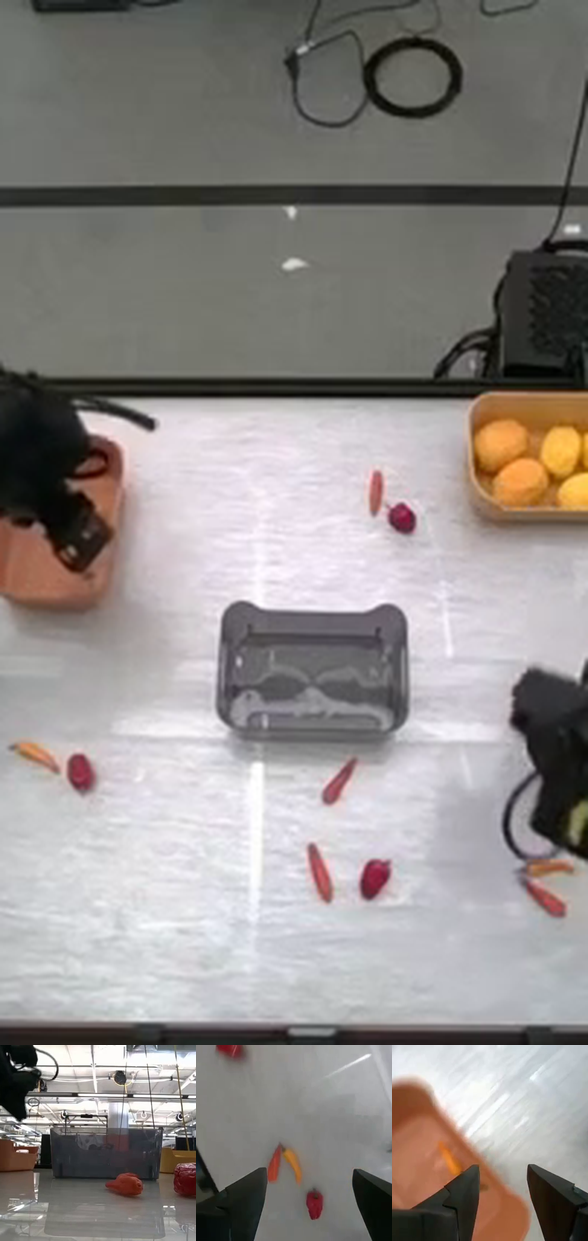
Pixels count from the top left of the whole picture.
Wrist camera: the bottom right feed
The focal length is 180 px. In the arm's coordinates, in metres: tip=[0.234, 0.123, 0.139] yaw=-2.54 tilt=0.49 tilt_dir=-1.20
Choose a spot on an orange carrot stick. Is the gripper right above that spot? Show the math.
Orange carrot stick: at (448, 1159)
Going straight down, the gripper lands at: (486, 1172)
Gap right in the picture ≈ -0.048 m
Gap up in the picture ≈ 0.017 m
Picture right, in the arm's axes = (cos(yaw), sin(yaw)) = (cos(-2.54), sin(-2.54)) = (-0.824, -0.566)
Picture up, in the arm's axes = (-sin(yaw), cos(yaw)) = (0.566, -0.824)
Move = gap right * picture right + gap up * picture up = -0.048 * (-0.824, -0.566) + 0.017 * (0.566, -0.824) = (0.049, 0.013) m
New position = tip + move = (0.234, 0.123) + (0.049, 0.013) = (0.283, 0.136) m
Length of the move = sqrt(0.049^2 + 0.013^2) = 0.051 m
Lined up (within 0.02 m)? 0.051 >= 0.02, so no
